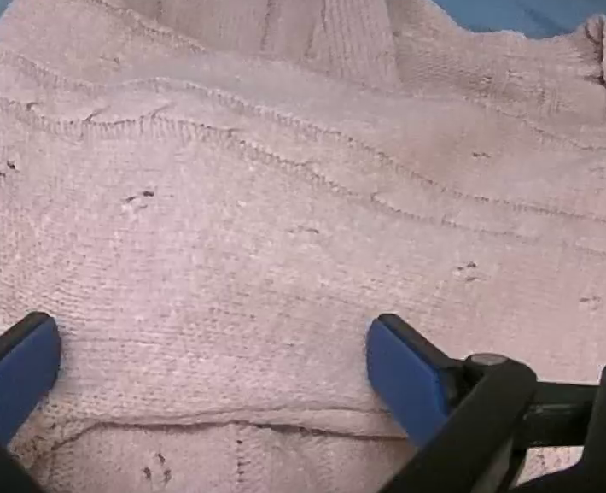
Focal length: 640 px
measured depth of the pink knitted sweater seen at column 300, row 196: 18.4 cm
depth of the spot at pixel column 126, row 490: 15.3 cm
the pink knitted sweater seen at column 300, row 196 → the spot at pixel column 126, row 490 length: 9.5 cm
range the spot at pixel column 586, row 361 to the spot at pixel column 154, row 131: 15.4 cm
